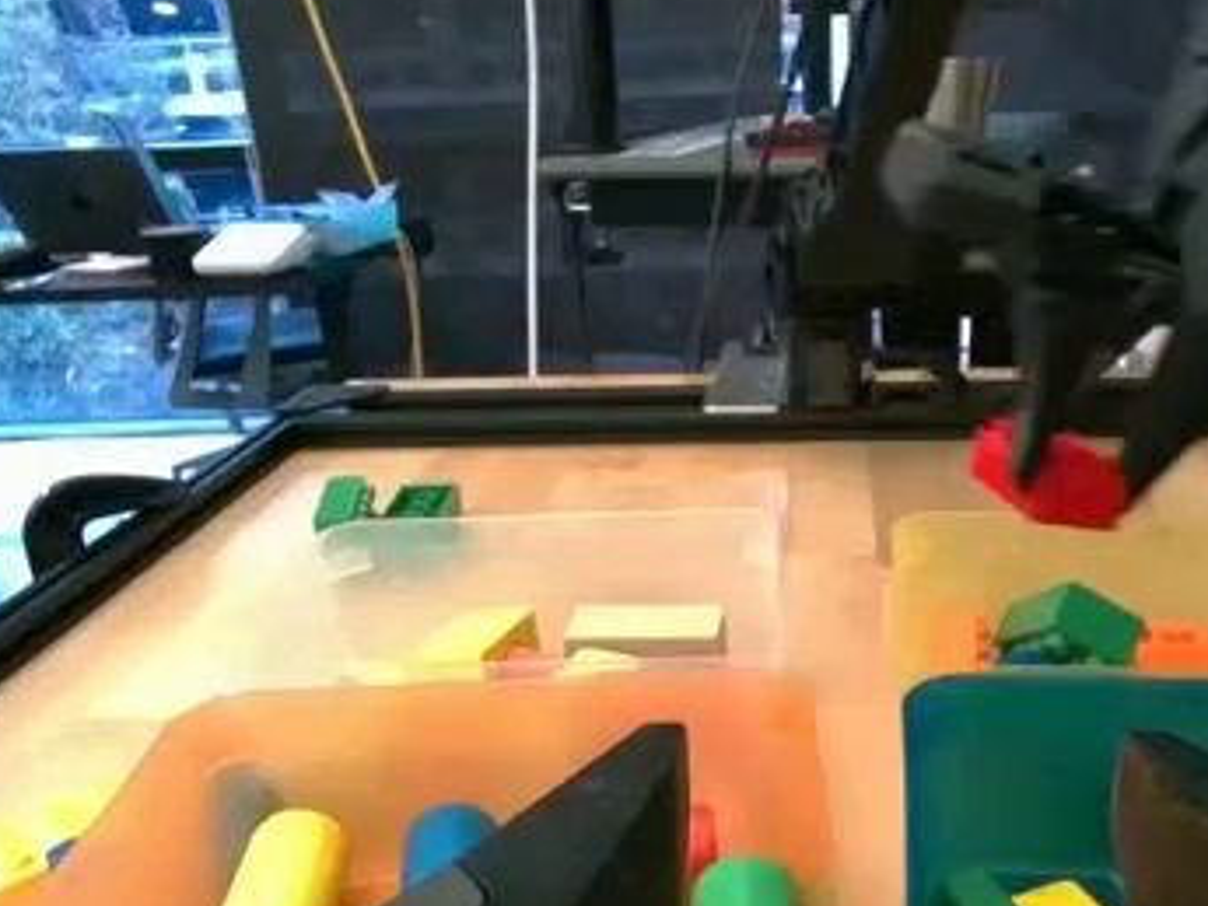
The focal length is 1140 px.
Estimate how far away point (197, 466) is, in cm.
69.0
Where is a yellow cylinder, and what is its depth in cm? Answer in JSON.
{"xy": [281, 904], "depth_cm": 30.6}
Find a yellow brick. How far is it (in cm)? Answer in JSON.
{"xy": [625, 627], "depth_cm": 45.0}
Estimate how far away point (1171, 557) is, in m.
0.456
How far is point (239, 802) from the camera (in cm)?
34.5
